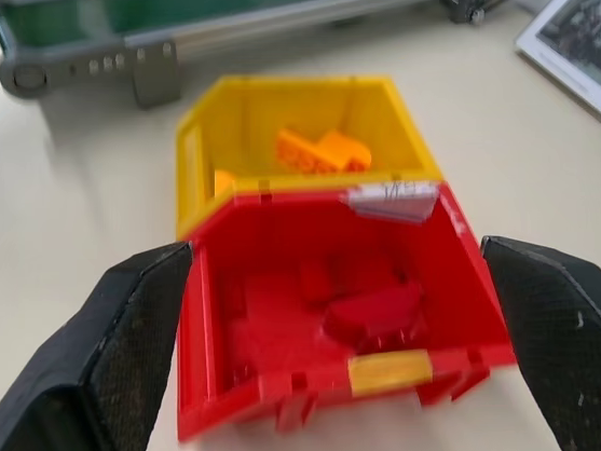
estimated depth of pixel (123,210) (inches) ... 12.7
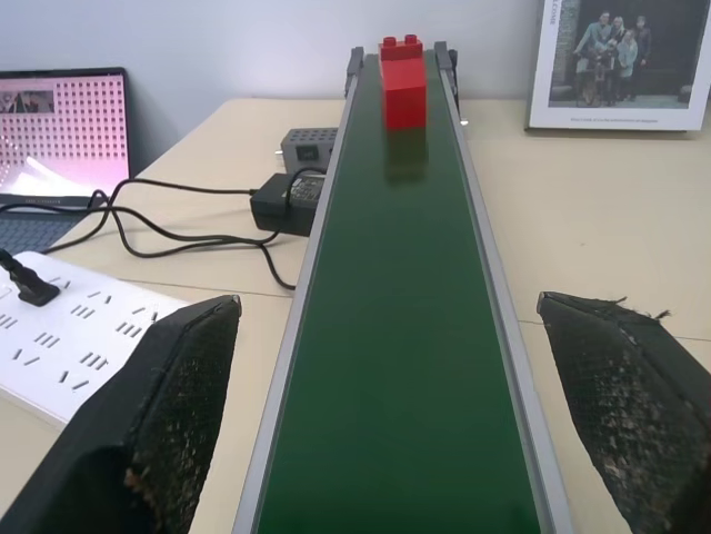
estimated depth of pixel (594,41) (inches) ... 17.9
